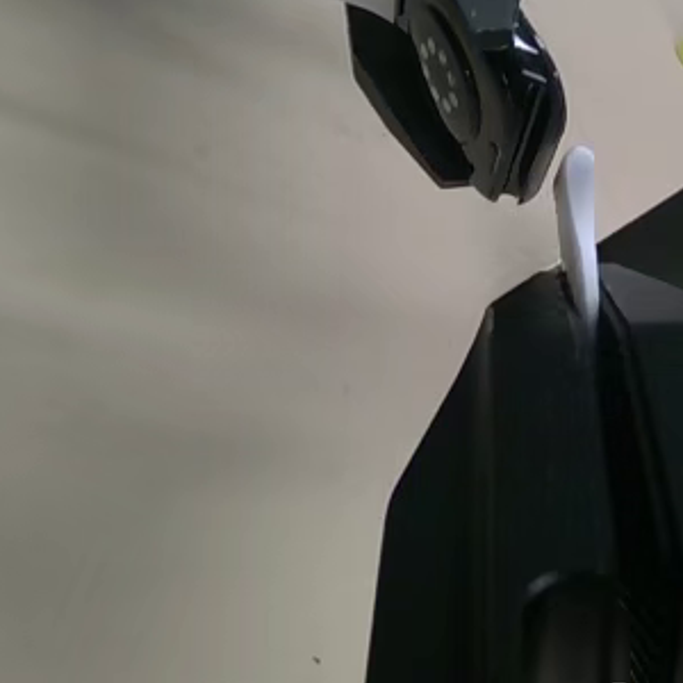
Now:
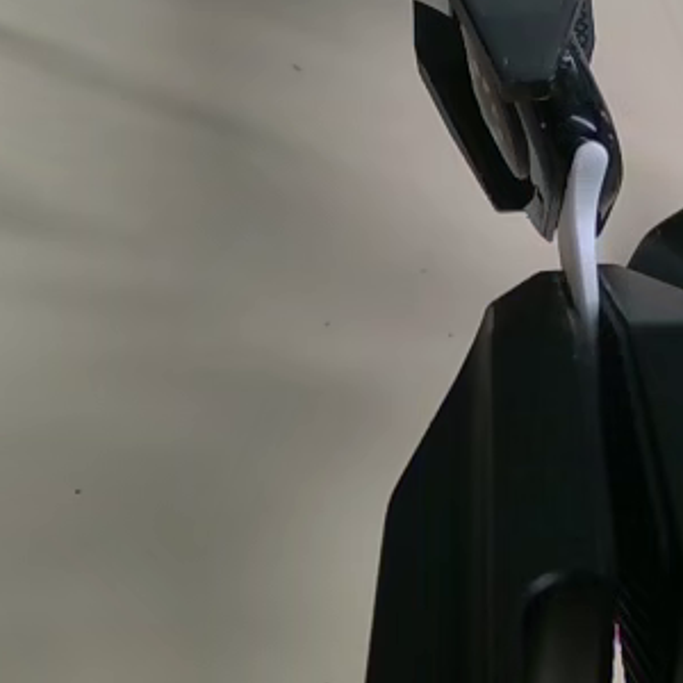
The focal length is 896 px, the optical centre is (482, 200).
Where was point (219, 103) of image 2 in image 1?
[133, 182]
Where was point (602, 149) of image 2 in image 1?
moved
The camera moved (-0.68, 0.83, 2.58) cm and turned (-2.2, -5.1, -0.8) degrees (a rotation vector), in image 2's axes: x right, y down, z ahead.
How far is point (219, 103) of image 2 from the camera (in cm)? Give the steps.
Same point in image 1: (133, 182)
Lens distortion: small
Corrected for the turn = (133, 182) rotated by (2.2, 5.1, 0.8) degrees = (222, 144)
Shift in y = 144 - 103 = 41 px
Pixels from centre = 144 - 200 = -56 px
Depth = (focal length × move down - pixels from centre × move ahead) / shift = (896 × 0.83 - (-56) × 2.58) / 41 = (743.68 - (-144.48)) / 41 = 888.16 / 41 = 21.7 cm
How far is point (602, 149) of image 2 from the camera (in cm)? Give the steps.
Same point in image 1: it moved, so can't triangulate
Depth ≈ 9.3 cm
